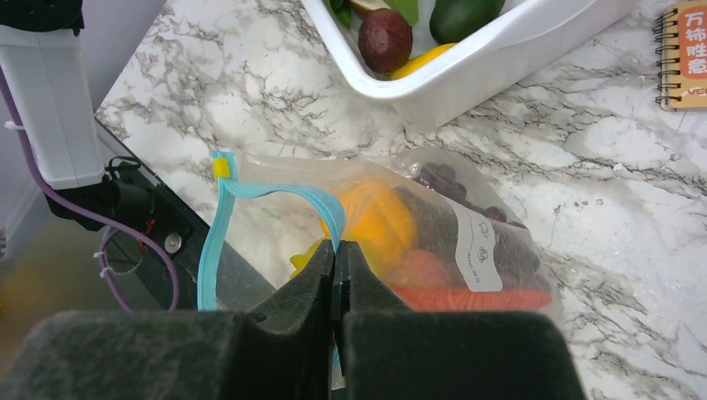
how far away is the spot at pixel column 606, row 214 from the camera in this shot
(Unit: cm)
About 33.0 cm
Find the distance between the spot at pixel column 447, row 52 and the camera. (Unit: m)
About 0.261 m
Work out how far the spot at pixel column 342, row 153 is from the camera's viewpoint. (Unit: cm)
About 44.2 cm
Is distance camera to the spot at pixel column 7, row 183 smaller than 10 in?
No
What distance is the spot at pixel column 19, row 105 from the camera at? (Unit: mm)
About 318 mm
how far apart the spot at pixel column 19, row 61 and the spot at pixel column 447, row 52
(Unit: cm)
About 33.9 cm
